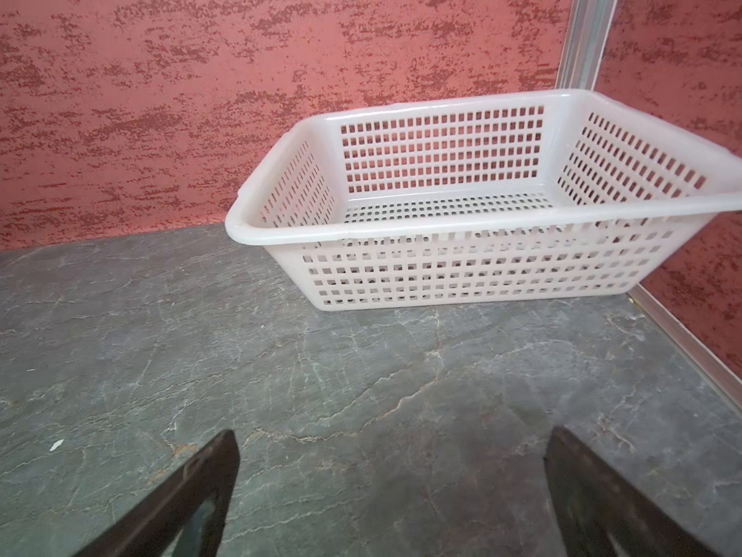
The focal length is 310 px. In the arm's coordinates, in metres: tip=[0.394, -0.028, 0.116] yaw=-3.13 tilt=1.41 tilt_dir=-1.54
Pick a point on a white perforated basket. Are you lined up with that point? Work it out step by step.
White perforated basket: pixel (476, 226)
Going straight down, the gripper lands: below the image
Offset right in the image ≈ 0.055 m
Offset up in the image ≈ 0.115 m
Image right, in the arm's axes = (cos(yaw), sin(yaw)) = (cos(-3.13), sin(-3.13)) = (-1.000, -0.012)
Image up, in the arm's axes = (-sin(yaw), cos(yaw)) = (0.012, -1.000)
Move = offset right × image right + offset up × image up = 0.055 × (-1.000, -0.012) + 0.115 × (0.012, -1.000) = (-0.054, -0.116) m
Target = tip + move = (0.394, -0.028) + (-0.054, -0.116) = (0.340, -0.144) m
Distance to move = √((-0.054)² + (-0.116)²) = 0.128 m
Lined up (within 0.02 m)? 0.128 ≥ 0.02, so no
